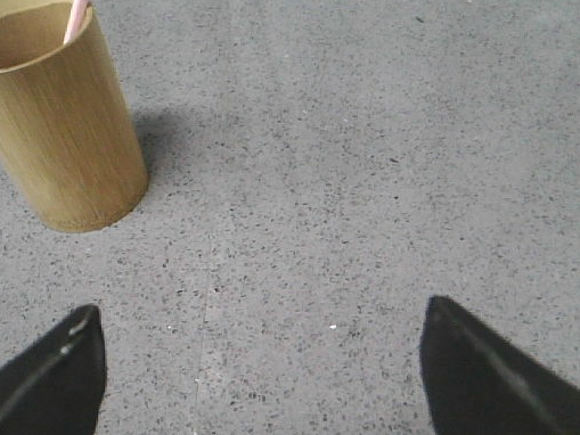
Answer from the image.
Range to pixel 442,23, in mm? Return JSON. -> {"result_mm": 482}
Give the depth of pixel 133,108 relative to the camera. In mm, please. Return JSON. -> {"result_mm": 429}
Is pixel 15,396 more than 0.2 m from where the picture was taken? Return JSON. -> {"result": false}
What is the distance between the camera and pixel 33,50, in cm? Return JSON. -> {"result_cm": 32.2}
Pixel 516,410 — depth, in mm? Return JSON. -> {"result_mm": 80}
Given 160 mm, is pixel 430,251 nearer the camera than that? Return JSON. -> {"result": false}
